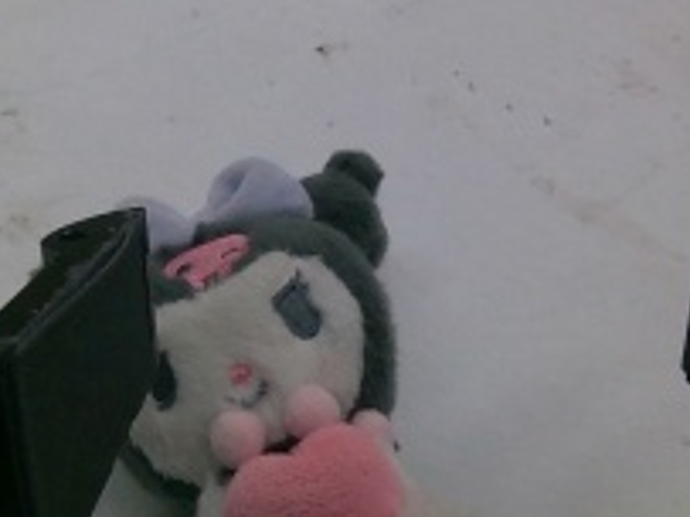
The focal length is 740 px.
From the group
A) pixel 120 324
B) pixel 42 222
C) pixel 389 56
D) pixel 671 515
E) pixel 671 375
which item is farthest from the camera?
pixel 389 56

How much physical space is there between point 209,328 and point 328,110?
0.14 meters

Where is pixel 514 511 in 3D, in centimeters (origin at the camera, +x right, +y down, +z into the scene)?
(3.8, 5.6, 16.6)

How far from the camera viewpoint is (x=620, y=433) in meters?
0.18

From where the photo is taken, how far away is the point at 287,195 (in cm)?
16.3

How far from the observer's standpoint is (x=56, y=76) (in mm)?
264

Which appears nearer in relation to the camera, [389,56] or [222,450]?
[222,450]

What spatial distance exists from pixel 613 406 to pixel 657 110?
12.4cm

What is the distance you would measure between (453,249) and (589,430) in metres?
0.06

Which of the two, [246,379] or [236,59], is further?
[236,59]

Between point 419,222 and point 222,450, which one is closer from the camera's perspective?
point 222,450

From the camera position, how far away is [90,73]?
0.869 ft

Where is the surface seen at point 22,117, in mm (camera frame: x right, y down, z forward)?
(-110, -48, 249)

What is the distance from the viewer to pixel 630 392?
0.19m

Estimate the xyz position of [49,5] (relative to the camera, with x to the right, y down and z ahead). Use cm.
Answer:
(-12.1, -10.4, 29.5)

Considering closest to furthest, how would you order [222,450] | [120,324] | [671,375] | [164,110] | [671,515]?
[120,324] < [222,450] < [671,515] < [671,375] < [164,110]

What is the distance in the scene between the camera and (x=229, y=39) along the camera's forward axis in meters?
0.28

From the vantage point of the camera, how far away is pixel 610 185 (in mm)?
232

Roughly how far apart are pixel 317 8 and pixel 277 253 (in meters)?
0.18

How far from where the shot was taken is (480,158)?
23.9 centimetres

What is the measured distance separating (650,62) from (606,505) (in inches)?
6.99

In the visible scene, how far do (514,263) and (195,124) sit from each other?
0.379ft

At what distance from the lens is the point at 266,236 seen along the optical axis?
146mm
